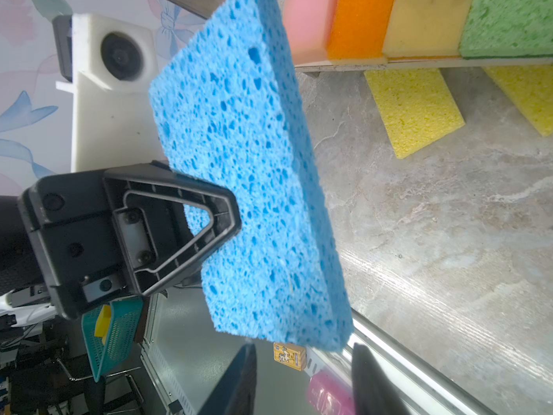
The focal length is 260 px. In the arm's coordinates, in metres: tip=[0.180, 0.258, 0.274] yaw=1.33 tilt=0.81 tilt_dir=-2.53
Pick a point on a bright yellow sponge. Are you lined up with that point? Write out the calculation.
Bright yellow sponge: pixel (421, 115)
Spot straight below the gripper: (313, 355)
Gap right in the image ~ -0.027 m (measured in the arm's xy plane; from this camera angle, the point appears right of the landing spot)
Gap up in the image ~ 0.159 m
Image right, in the arm's axes = (cos(yaw), sin(yaw)) = (cos(1.33), sin(1.33)) = (0.238, 0.971)
Image up, in the arm's axes = (-sin(yaw), cos(yaw)) = (-0.971, 0.238)
Move = gap right * image right + gap up * image up = -0.027 * (0.238, 0.971) + 0.159 * (-0.971, 0.238) = (-0.161, 0.012) m
Goal = tip + move = (0.180, 0.258) + (-0.161, 0.012) = (0.019, 0.270) m
Length of the move = sqrt((-0.161)**2 + 0.012**2) = 0.161 m
Lined up (within 0.02 m)? 0.161 >= 0.02, so no
